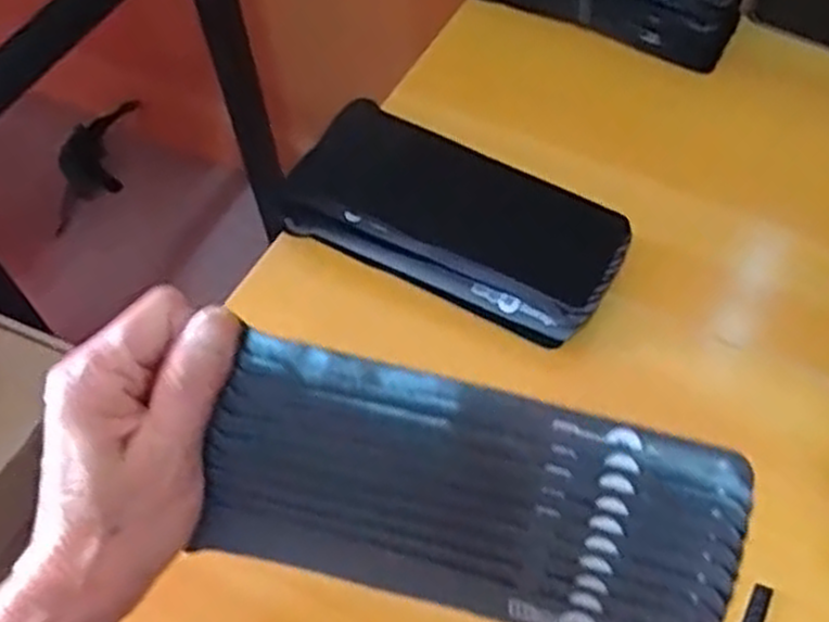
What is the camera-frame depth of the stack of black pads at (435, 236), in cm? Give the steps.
Edges: (303, 157), (606, 293)
Real size parallel to the image plane: about 20.9 cm
Apparent size = sqrt((606 - 303)^2 + (293 - 157)^2) = 332 px
Focal length: about 850 px
Depth = focal length * real size / apparent size = 850 * 20.9 / 332 = 53.5 cm
